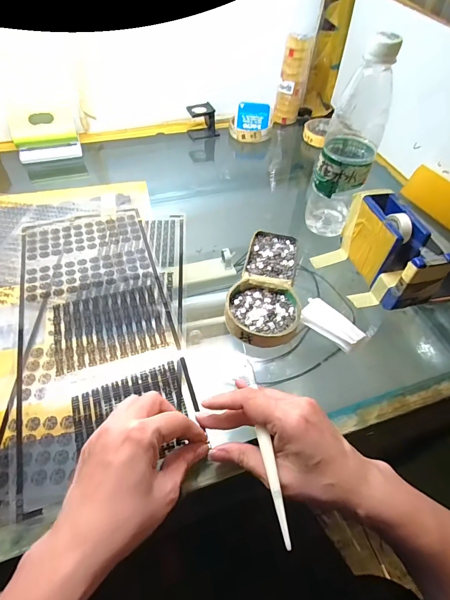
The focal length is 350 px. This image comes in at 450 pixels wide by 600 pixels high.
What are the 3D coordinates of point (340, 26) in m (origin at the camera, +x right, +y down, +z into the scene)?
(0.226, -0.534, 0.680)

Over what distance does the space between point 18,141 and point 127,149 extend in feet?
0.662

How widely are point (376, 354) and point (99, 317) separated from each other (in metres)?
0.520

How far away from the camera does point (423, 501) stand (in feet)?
0.858

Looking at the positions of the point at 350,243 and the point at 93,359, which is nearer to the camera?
the point at 93,359

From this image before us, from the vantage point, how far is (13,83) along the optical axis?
0.655m

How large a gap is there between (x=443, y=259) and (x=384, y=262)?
6.1cm

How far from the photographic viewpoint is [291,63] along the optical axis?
65.6 cm

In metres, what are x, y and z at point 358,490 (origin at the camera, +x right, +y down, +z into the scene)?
(0.098, 0.140, 0.255)

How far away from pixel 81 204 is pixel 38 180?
0.634 feet

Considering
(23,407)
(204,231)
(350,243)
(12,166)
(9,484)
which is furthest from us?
(204,231)

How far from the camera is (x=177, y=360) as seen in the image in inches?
13.63

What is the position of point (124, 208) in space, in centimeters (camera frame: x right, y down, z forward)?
(-14.8, -13.5, 51.3)

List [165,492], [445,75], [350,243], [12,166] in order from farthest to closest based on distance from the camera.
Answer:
1. [12,166]
2. [445,75]
3. [350,243]
4. [165,492]

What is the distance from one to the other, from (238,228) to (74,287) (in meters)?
0.477

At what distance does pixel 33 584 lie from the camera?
0.640 ft

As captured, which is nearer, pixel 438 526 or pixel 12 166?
pixel 438 526

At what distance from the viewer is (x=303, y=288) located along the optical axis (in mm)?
686

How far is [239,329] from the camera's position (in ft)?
1.195

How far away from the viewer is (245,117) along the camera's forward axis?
2.183ft

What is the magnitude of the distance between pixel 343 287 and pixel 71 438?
1.732 ft

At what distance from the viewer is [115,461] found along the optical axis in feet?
0.739

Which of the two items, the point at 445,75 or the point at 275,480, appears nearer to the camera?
the point at 275,480
